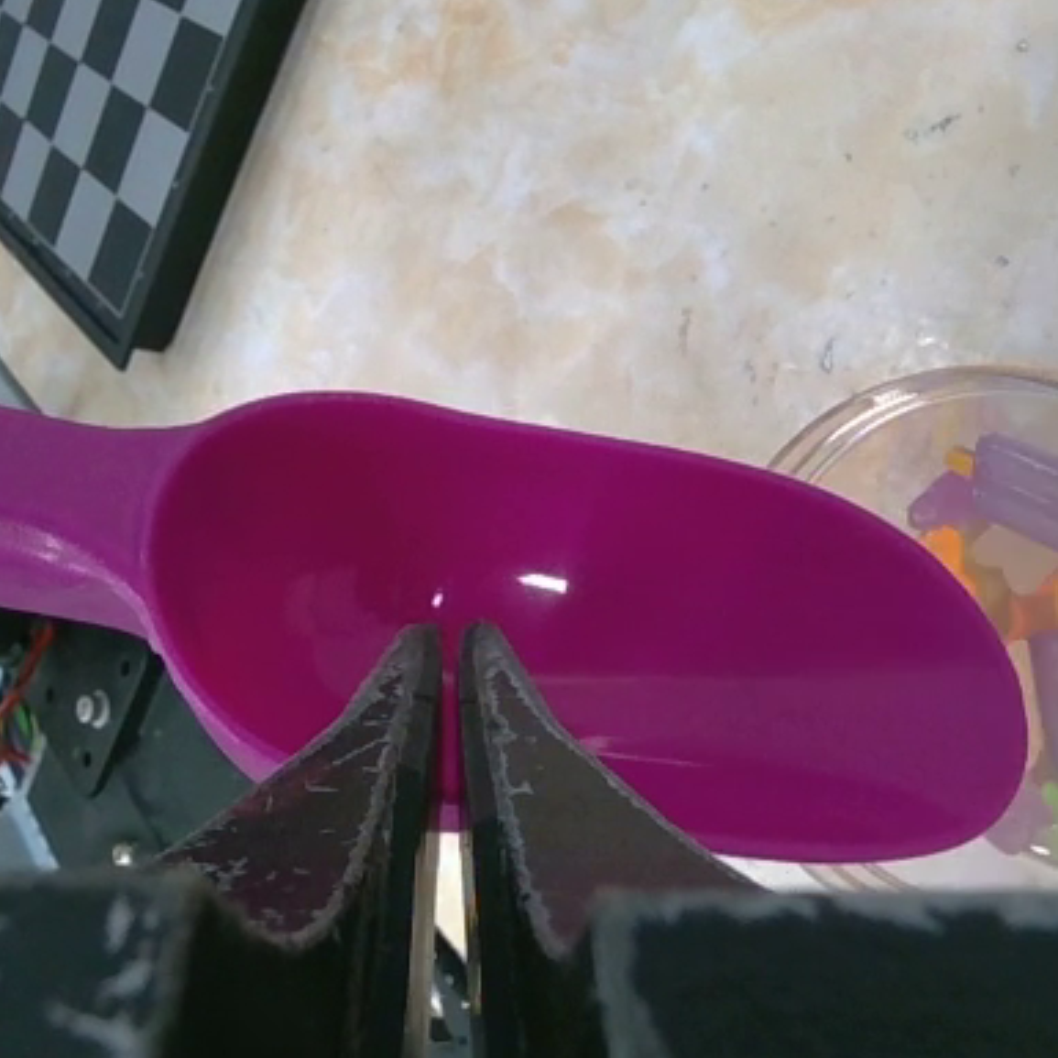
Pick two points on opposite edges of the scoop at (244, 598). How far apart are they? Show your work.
True span ≈ 4.9 cm
Edge pixels: (220, 746), (278, 396)
Span in pixels = √((278 - 220)² + (746 - 396)²) = 355 px
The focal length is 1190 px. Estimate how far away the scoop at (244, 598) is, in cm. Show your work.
Distance from the camera = focal length · true span / span in pixels = 1190 · 4.9 / 355 = 16.4 cm
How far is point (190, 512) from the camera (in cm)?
15.7
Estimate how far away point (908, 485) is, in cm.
21.7
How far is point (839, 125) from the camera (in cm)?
26.1
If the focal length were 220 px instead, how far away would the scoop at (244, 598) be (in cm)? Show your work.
Distance from the camera = focal length · true span / span in pixels = 220 · 4.9 / 355 = 3.0 cm
